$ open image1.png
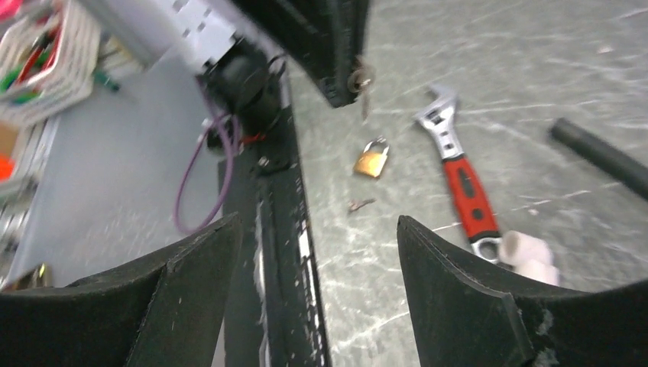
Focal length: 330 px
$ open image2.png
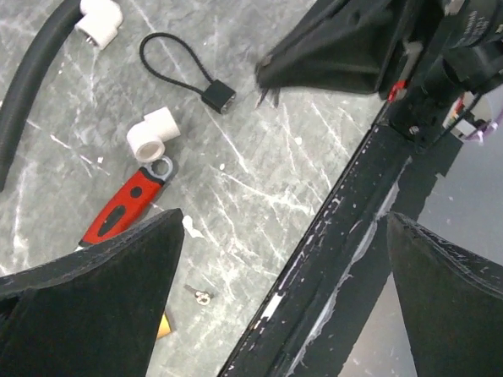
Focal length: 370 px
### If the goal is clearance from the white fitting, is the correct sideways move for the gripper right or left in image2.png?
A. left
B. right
B.

